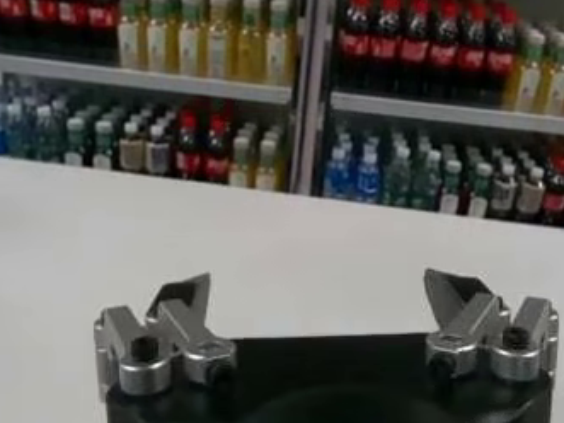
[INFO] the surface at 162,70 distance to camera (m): 1.434
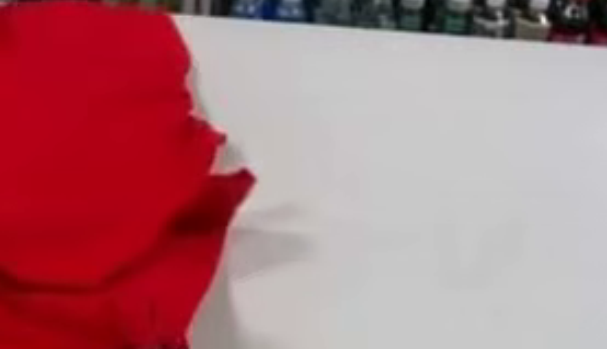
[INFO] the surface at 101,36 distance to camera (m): 0.493
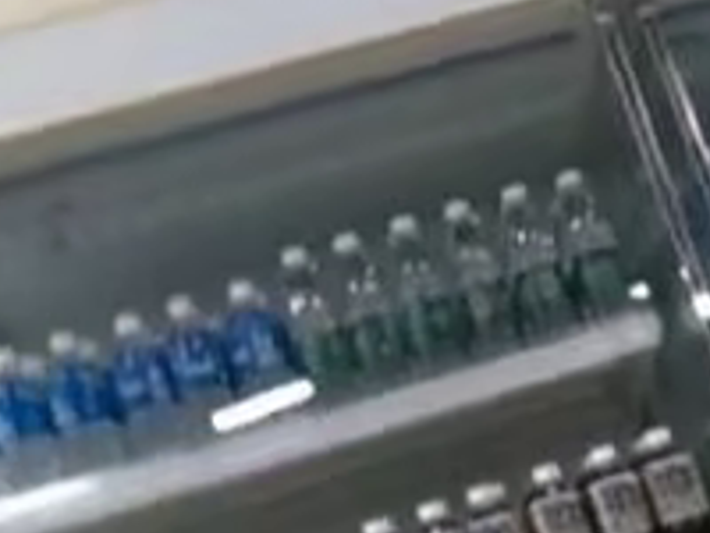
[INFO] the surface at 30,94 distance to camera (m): 1.512
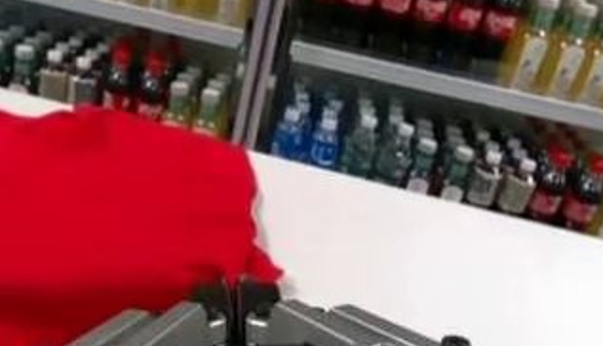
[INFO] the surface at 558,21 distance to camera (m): 1.328
